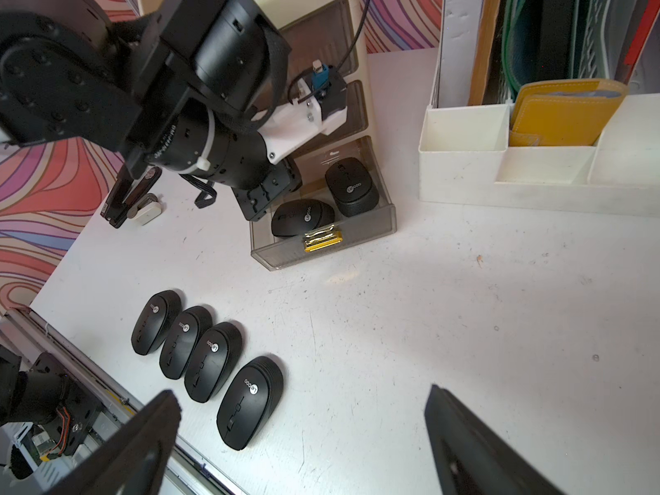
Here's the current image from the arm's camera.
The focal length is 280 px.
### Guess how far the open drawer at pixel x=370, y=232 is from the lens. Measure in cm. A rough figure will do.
about 38 cm

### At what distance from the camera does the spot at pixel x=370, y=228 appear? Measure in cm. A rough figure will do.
about 37 cm

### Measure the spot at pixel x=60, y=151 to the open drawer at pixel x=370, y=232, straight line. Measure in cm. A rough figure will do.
about 72 cm

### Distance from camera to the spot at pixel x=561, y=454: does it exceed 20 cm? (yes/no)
yes

